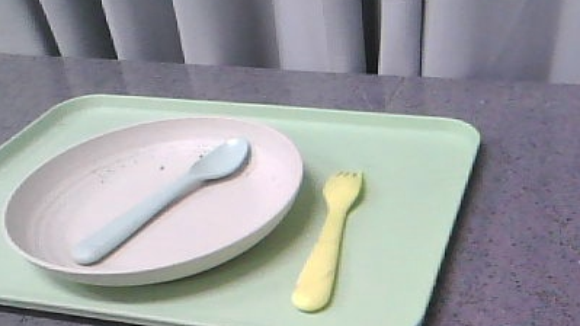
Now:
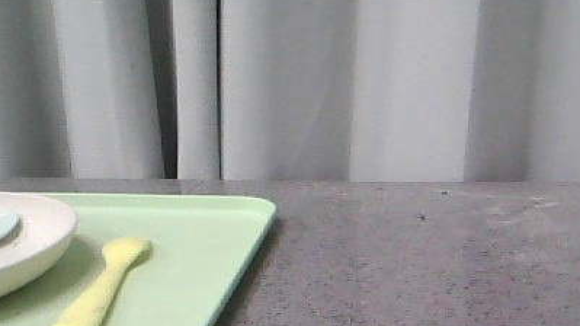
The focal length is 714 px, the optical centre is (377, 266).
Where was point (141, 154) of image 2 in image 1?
[345, 48]
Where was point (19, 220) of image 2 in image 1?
[249, 147]
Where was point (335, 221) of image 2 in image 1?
[538, 150]
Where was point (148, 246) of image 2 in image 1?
[363, 182]
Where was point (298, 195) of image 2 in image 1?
[500, 105]
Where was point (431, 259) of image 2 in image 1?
out of view
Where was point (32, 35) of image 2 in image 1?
out of view
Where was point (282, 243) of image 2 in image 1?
[486, 181]
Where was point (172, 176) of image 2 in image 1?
[373, 71]
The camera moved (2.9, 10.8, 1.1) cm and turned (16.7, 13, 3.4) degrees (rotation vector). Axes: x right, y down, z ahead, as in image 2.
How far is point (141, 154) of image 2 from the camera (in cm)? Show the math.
Same point in image 1: (345, 48)
Lens distortion: small
With the camera's turn undone = (345, 48) rotated by (-16.7, -13, -3.4) degrees = (175, 266)
Shift in y = 266 - 154 = 112 px
Pixels from centre = 266 - 266 = 0 px
Depth = (focal length * move down - pixels from centre * move ahead) / shift = (714 * 10.8 - 0 * 1.1) / 112 = (7711.2 - 0) / 112 = 7711.2 / 112 = 68.8 cm
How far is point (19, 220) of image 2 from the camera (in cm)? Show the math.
Same point in image 1: (249, 147)
Lens distortion: small
With the camera's turn undone = (249, 147) rotated by (-16.7, -13, -3.4) degrees = (70, 370)
Shift in y = 370 - 220 = 150 px
Pixels from centre = 370 - 266 = 104 px
Depth = (focal length * move down - pixels from centre * move ahead) / shift = (714 * 10.8 - 104 * 1.1) / 150 = (7711.2 - 114.4) / 150 = 7596.8 / 150 = 50.6 cm
